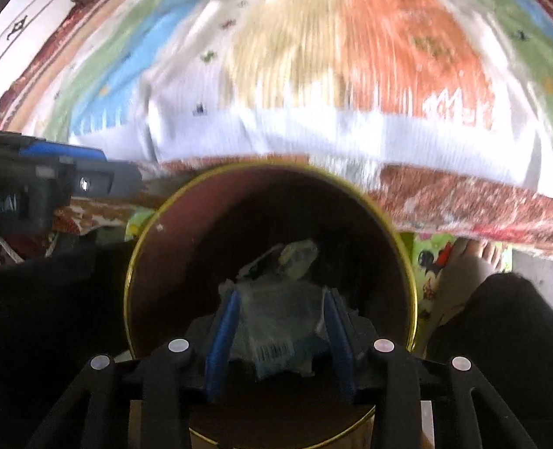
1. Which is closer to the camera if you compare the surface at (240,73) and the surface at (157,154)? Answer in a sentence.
That's the surface at (240,73).
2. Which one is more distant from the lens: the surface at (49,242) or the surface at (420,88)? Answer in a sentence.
The surface at (49,242) is the more distant one.
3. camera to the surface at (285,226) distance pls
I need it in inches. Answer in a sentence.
I'd say 13.4 inches.
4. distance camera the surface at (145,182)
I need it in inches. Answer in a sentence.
The depth is 11.7 inches.
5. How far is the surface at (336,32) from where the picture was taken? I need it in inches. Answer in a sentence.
I'd estimate 7.2 inches.
